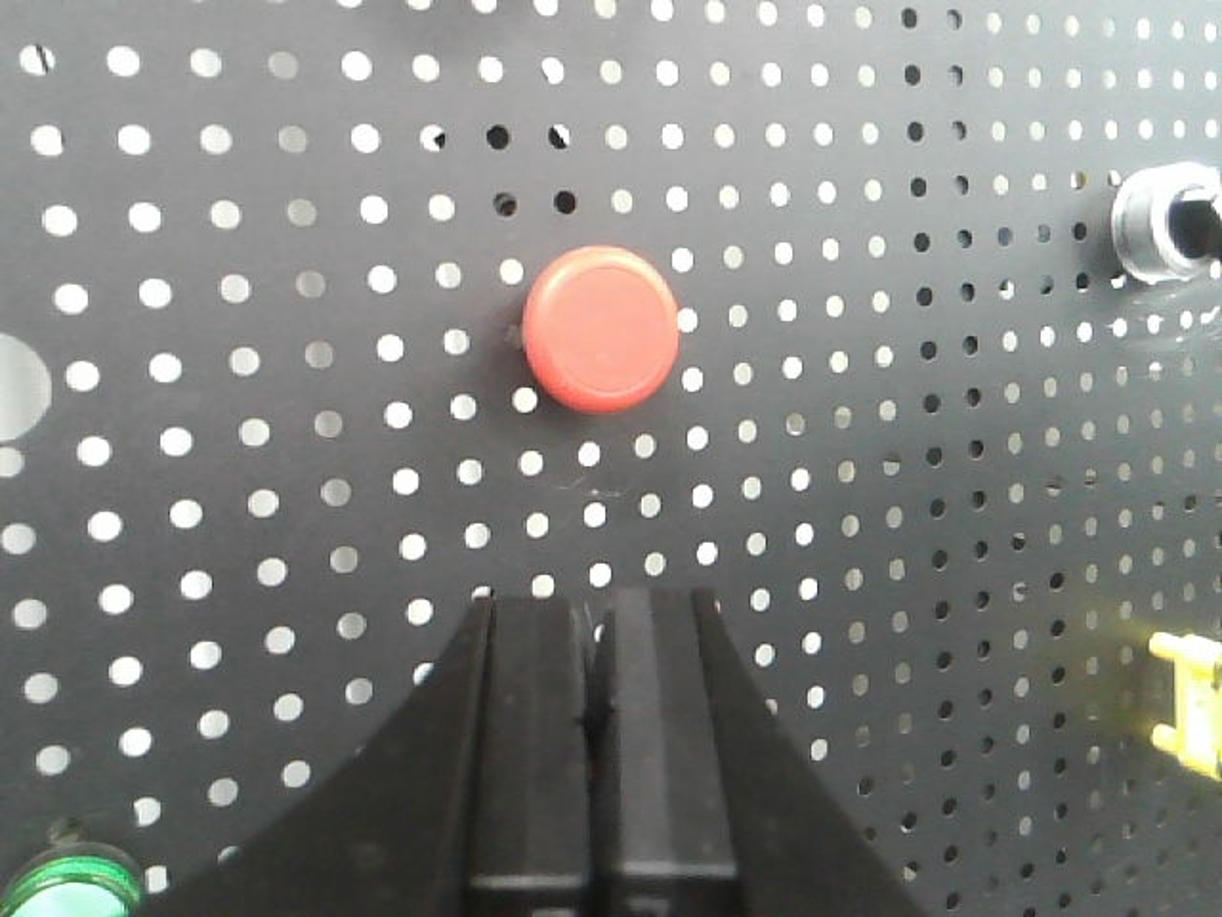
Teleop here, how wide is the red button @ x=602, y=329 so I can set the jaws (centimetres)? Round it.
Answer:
4 cm.
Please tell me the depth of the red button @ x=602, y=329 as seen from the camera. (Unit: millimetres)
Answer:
225 mm.
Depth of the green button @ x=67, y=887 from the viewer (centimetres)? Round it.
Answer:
20 cm.
